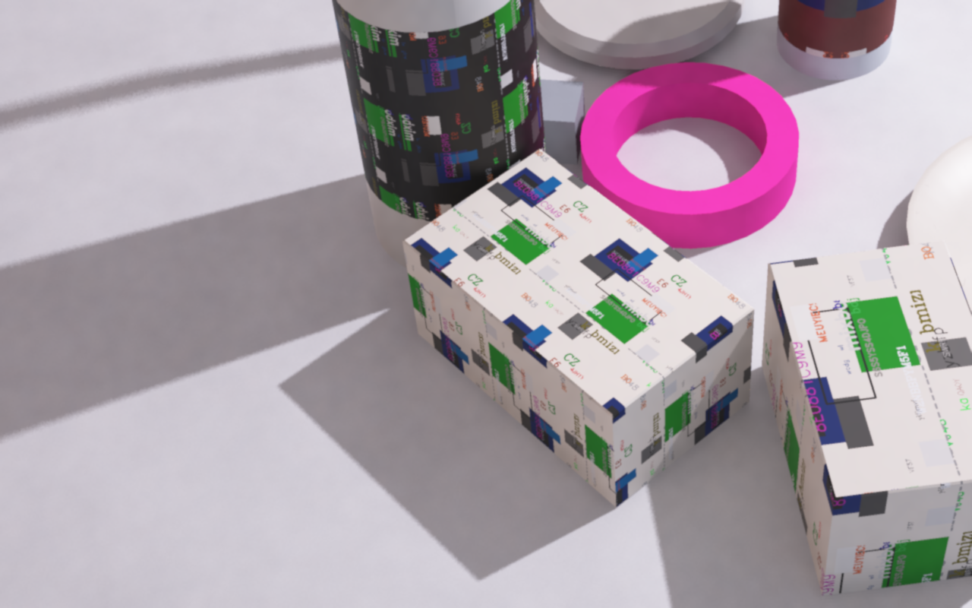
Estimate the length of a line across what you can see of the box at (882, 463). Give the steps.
True span ≈ 13.9 cm
Opposite edges: (855, 252), (898, 585)
Span in the image = √((898 − 855)² + (585 − 252)²) = 336 px
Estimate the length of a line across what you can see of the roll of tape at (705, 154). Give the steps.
True span ≈ 11.0 cm
Opposite edges: (612, 85), (780, 211)
Span in the image = √((780 − 612)² + (211 − 85)²) = 210 px
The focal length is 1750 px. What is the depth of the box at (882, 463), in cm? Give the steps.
Depth = focal length × true span / span in the image = 1750 × 13.9 / 336 = 72.4 cm
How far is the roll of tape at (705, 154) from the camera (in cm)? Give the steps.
Depth = focal length × true span / span in the image = 1750 × 11.0 / 210 = 91.7 cm
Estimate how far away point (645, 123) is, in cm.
89.8
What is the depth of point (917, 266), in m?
0.732
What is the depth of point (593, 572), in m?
0.730
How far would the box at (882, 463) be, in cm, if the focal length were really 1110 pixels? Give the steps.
Depth = focal length × true span / span in the image = 1110 × 13.9 / 336 = 45.9 cm
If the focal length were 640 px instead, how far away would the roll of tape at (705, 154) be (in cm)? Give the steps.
Depth = focal length × true span / span in the image = 640 × 11.0 / 210 = 33.5 cm
